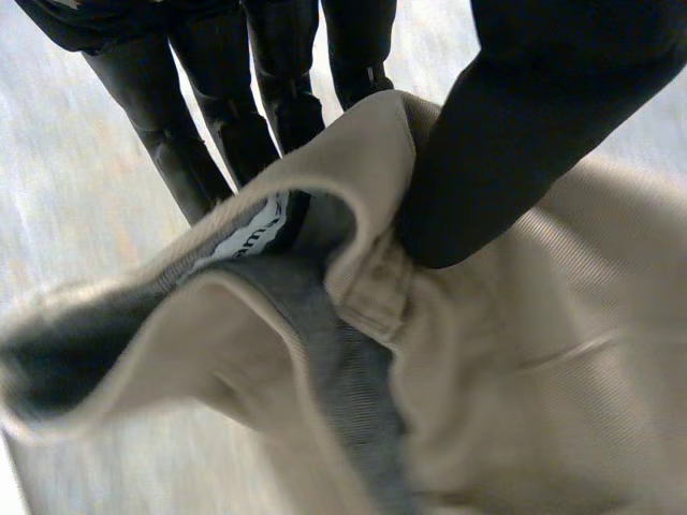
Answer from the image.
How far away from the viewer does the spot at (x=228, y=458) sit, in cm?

52.6 centimeters

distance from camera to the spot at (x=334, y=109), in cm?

65.7 centimeters

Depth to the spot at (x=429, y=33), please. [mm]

680 millimeters

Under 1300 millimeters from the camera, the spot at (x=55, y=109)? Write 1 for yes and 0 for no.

1

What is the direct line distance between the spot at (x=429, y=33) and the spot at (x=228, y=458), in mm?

698 millimeters

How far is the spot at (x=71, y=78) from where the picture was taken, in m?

0.653 meters

